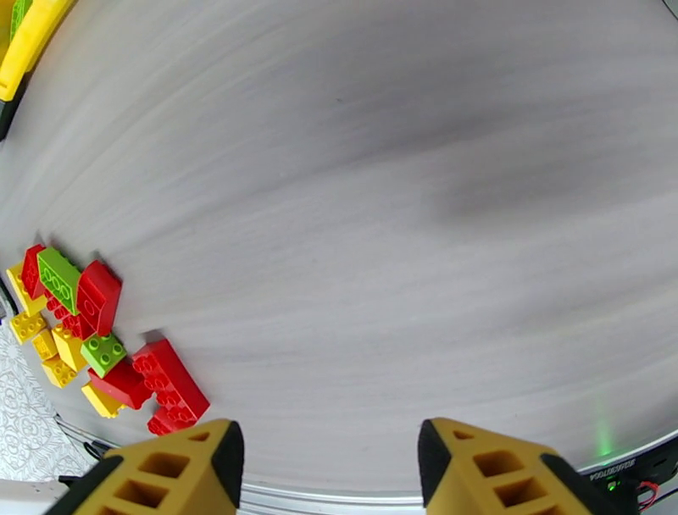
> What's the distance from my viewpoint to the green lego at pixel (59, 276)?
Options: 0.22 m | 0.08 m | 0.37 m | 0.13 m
0.22 m
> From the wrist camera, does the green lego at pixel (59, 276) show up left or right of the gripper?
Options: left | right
left
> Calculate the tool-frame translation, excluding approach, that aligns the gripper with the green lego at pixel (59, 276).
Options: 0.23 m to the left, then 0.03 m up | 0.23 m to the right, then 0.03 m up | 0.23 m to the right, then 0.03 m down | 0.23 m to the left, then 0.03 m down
0.23 m to the left, then 0.03 m down
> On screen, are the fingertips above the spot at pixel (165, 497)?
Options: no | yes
yes
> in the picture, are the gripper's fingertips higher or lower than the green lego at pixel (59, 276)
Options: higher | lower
lower
